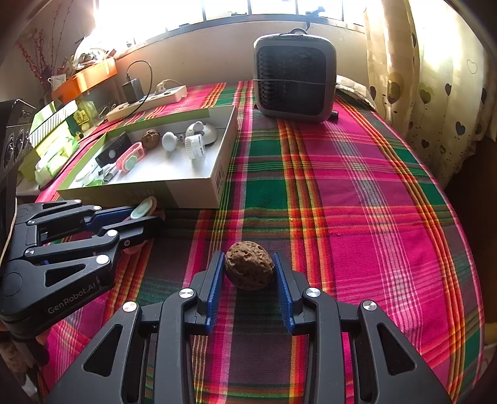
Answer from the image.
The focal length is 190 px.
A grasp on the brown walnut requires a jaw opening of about 3 centimetres.
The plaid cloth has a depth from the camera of 15 centimetres.
